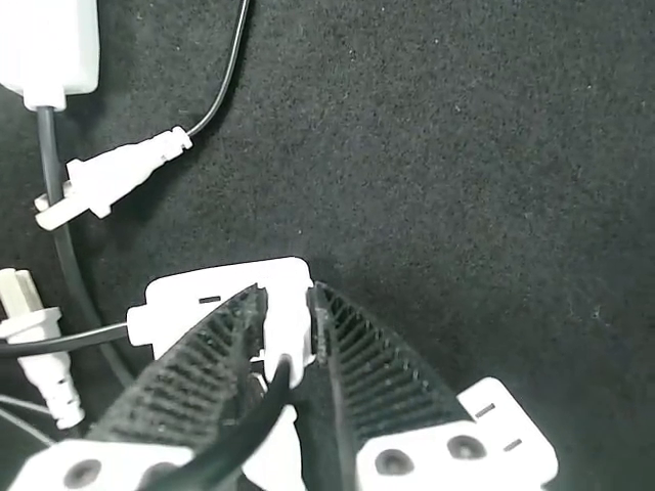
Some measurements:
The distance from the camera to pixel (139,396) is 3.5 inches.
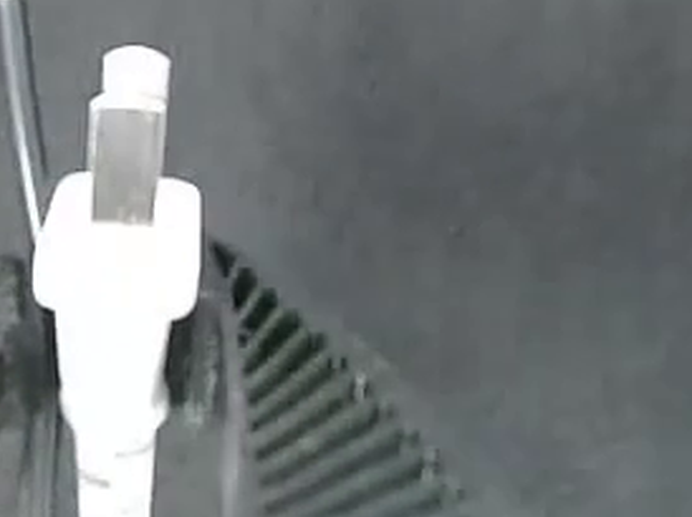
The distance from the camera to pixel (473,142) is 7.2 inches.
